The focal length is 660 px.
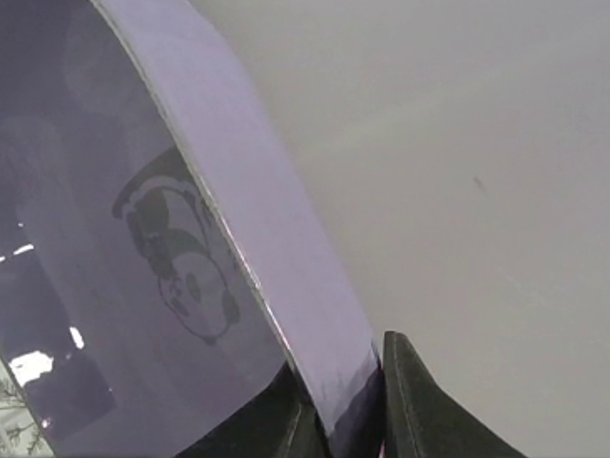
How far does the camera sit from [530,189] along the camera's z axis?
15.00 inches

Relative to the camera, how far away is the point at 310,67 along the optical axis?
0.447 m

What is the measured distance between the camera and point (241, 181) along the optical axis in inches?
4.23

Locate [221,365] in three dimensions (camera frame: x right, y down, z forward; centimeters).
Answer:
(-2.3, 3.8, 18.3)

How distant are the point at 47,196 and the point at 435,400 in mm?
146

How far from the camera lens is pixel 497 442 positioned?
0.275 ft

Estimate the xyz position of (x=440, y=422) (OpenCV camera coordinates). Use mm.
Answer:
(19, 27, 90)

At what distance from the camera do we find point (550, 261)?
383mm

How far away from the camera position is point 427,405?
0.097 m

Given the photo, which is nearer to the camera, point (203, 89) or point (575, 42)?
point (203, 89)

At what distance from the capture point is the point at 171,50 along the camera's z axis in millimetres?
110

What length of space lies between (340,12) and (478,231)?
166 millimetres

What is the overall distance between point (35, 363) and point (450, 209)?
27.5 cm

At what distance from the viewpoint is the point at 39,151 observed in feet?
0.646

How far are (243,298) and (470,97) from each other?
26.9cm

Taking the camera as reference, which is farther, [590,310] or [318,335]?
[590,310]

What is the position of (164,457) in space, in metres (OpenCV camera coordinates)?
(-0.042, 0.069, 0.198)

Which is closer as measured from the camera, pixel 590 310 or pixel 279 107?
pixel 590 310

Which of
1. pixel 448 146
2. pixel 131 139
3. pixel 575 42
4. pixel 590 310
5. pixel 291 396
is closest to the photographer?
pixel 291 396

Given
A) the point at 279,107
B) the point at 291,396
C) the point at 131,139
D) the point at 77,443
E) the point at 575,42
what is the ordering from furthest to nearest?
the point at 279,107, the point at 575,42, the point at 77,443, the point at 131,139, the point at 291,396

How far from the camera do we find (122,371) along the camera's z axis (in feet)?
0.680

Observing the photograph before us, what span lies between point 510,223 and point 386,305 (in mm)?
106

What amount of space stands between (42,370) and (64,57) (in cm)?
9.5
